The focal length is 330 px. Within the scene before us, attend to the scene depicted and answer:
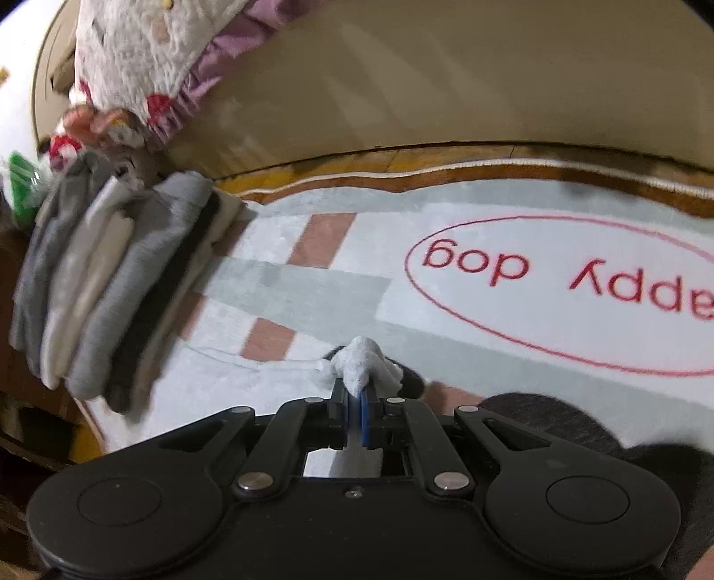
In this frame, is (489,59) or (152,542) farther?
(489,59)

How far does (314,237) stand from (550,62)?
0.277 metres

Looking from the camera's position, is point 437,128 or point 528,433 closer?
point 528,433

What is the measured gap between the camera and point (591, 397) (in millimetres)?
137

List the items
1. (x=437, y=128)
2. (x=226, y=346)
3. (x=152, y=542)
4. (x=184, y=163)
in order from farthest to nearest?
(x=184, y=163)
(x=226, y=346)
(x=437, y=128)
(x=152, y=542)

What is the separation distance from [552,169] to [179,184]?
1.435 ft

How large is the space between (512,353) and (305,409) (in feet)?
0.443

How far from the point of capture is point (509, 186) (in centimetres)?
22.6

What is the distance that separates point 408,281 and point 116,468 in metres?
0.220

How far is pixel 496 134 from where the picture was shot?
0.244 metres

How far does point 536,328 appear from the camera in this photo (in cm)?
17.3

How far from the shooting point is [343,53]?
237mm

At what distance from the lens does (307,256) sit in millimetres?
331

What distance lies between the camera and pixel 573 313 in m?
0.162

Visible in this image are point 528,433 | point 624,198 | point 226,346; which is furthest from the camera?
point 226,346

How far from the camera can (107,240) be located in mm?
343

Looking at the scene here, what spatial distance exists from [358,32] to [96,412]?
2.724ft

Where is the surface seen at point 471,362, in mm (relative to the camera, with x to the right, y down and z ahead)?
(71, 31, 189)

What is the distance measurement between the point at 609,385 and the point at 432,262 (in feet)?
0.492

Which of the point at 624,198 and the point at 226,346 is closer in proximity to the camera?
the point at 624,198

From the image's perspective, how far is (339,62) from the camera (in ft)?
0.820

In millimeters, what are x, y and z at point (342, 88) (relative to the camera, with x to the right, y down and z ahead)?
(-11, -226, 283)

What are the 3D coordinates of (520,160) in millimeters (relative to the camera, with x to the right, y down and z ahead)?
(138, -124, 229)
